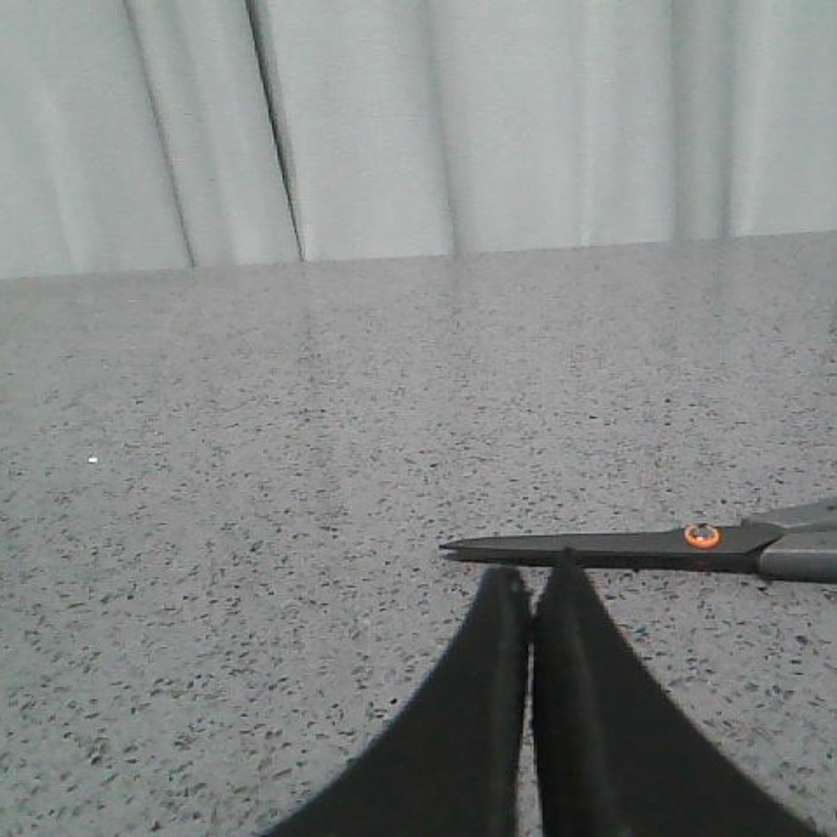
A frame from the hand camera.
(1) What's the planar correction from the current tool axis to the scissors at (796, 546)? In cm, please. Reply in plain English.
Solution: It's 8.0 cm right and 6.4 cm down.
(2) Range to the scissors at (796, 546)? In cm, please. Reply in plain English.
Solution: Depth: 25.7 cm.
